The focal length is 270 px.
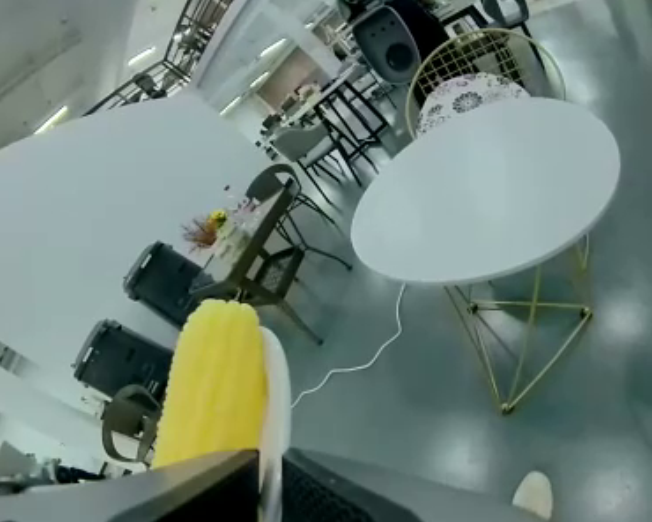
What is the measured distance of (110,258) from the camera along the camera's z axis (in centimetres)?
218.0

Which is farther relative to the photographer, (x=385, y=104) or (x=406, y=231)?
(x=385, y=104)

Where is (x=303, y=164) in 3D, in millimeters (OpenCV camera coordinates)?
(-195, -937, 2625)

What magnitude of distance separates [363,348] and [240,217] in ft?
2.973

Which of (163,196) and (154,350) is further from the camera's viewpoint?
(163,196)

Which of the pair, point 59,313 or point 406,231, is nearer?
point 406,231

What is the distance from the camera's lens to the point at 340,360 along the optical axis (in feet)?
4.096

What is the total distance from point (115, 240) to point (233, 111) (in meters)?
3.640

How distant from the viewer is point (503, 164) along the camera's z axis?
429 millimetres

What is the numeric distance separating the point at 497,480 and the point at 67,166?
3.978 metres

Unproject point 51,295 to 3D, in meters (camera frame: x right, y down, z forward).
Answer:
(-2.567, 0.175, 1.735)

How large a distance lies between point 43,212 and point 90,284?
3.136ft

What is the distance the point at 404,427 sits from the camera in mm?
827

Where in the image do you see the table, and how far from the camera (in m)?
(485,191), 0.417 m

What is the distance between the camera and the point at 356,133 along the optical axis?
10.916ft

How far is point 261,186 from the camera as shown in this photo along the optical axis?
2.435 metres

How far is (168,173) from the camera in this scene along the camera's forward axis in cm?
285.8

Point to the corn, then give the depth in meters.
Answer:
(210, 381), 0.106 meters

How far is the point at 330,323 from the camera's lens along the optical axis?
150.1cm
